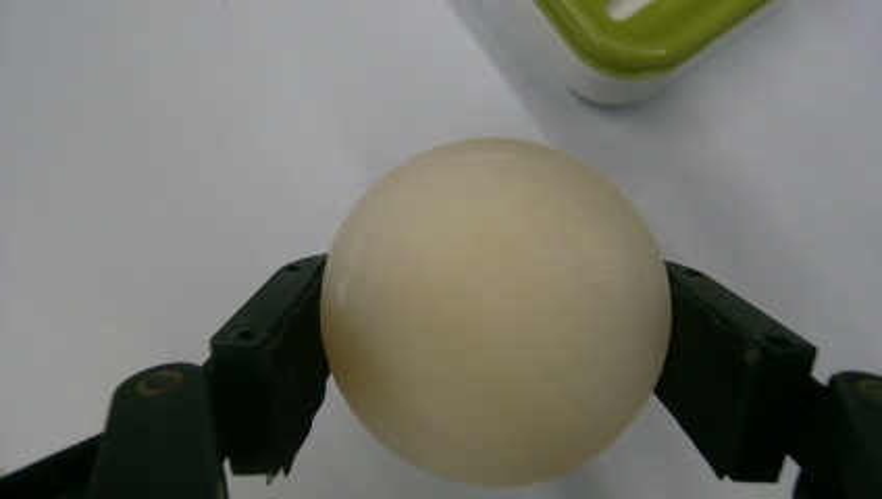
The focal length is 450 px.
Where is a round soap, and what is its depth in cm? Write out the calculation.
Pixel: (498, 298)
Opposite edges: (321, 312), (668, 312)
Apparent size = 668 - 321 = 347 px
Actual size ~ 6.2 cm
Distance from the camera = focal length * actual size / apparent size = 450 * 6.2 / 347 = 8.0 cm
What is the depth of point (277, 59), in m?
0.166
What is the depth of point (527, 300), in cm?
7.5
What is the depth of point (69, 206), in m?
0.170
